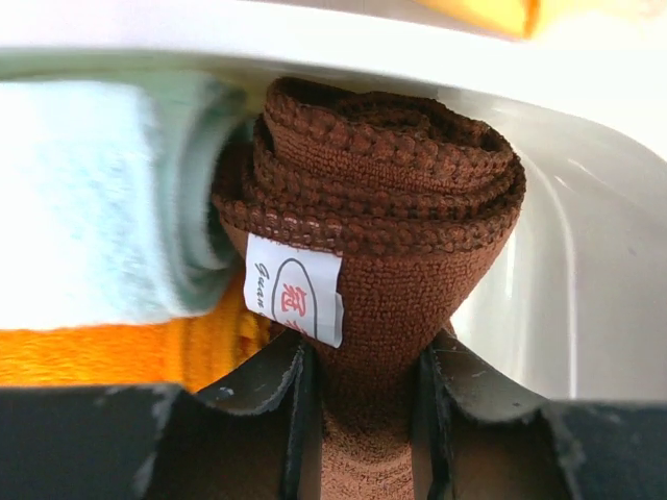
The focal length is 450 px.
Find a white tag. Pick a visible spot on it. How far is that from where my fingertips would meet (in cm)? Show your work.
Where the fingertips would meet: pixel (369, 308), depth ~ 14.9 cm
White tag: pixel (293, 302), depth ~ 9.4 cm
Ahead = object depth - fingertip depth = 9.4 - 14.9 = -5.5 cm
Right of the fingertips ~ -1.6 cm
Down from the fingertips ~ -0.8 cm
Total distance = sqrt(ahead**2 + right**2 + down**2) = sqrt((-5.5)**2 + (-1.6)**2 + (-0.8)**2) = 5.8 cm
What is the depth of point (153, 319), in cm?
11.2
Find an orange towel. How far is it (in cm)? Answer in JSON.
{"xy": [54, 355], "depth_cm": 12.4}
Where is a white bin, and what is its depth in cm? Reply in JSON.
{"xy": [649, 260], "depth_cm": 10.7}
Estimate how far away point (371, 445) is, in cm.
11.6
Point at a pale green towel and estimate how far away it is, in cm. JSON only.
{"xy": [46, 197], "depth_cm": 9.3}
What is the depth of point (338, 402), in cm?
10.8
